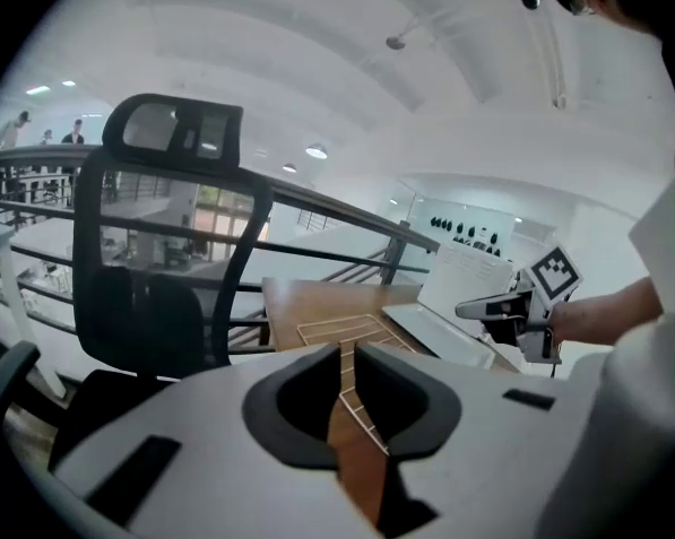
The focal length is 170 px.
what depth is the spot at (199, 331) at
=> 317 millimeters
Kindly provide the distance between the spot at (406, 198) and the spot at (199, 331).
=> 4865 millimeters
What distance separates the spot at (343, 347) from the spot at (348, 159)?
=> 5160 millimeters
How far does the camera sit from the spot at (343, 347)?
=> 311 millimeters
